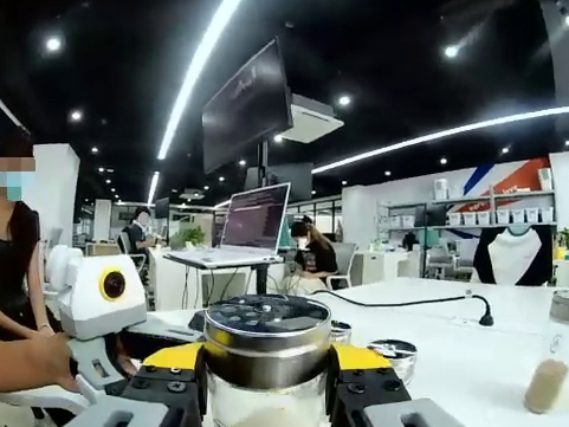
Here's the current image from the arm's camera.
Query: Camera-to-open laptop seen at column 256, row 219 range? Roughly is fine.
Result: Its depth is about 0.9 m.
Query: Tell me how far into the scene the ceiling-hung monitor seen at column 247, row 101 sits, measured from the camera. Roughly is fine.
Result: 0.8 m or so.
Query: How far back from the lens is the surface at column 208, row 194? Roughly is fine.
Result: Approximately 5.6 m.
Query: I want to know how far the open laptop seen at column 256, row 219 is from the ceiling-hung monitor seen at column 247, row 101. Roughly is fine.
Result: ~0.4 m
Query: How far away does the surface at column 424, row 284 sit from the point where this was shot? Roughly is fine.
Result: Approximately 0.9 m.
Query: I'd like the distance from the camera to the surface at column 382, row 129. Roughly is fine.
Result: 4.0 m.
Query: Compare the depth of the surface at column 155, row 168 and the seasoning bottle seen at column 267, row 406. Which is farther?
Result: the surface at column 155, row 168
Query: What's the depth to the surface at column 289, row 280? Roughly is fine.
Result: Somewhere near 2.2 m.
